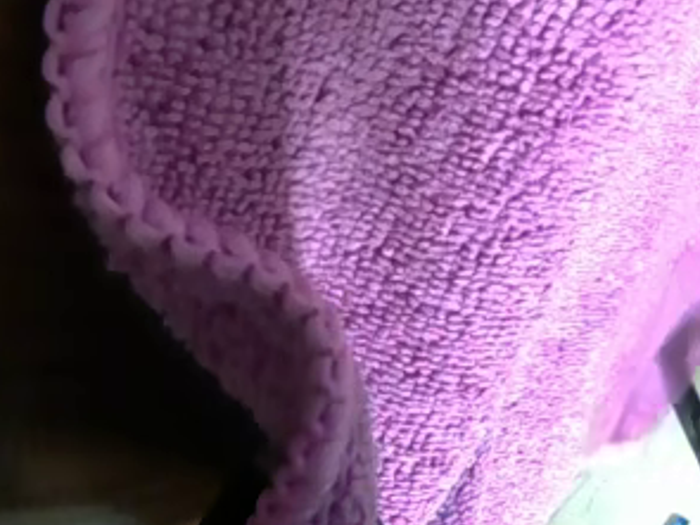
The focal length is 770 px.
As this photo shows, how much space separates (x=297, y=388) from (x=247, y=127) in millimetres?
30

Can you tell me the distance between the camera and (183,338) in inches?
3.29

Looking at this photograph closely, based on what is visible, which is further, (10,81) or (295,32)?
(295,32)

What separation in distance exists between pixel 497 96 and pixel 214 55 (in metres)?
0.051

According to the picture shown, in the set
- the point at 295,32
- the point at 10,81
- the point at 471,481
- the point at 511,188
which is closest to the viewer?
the point at 10,81

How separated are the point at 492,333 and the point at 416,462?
1.07 inches

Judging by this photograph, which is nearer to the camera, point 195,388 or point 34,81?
point 34,81

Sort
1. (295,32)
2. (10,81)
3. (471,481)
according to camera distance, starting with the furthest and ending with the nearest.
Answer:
(471,481), (295,32), (10,81)

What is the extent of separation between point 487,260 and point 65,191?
3.10 inches

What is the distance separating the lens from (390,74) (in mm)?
99

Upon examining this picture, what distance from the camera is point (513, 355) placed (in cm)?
15.8

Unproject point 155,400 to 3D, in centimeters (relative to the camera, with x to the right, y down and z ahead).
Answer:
(-2.4, 1.7, 9.3)

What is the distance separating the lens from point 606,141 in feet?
0.478

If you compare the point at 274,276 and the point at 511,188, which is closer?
the point at 274,276

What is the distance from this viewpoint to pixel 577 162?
142 millimetres

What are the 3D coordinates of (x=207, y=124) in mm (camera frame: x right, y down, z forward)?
(-16, -15, 83)

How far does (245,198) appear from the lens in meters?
0.091

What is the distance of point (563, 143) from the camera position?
133 millimetres

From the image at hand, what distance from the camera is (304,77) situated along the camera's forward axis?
0.089m

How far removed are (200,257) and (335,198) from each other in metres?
0.030

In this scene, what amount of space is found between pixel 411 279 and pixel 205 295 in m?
0.049

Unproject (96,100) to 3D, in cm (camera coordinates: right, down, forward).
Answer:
(-2.4, -1.5, 6.9)

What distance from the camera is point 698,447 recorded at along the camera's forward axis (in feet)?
0.850
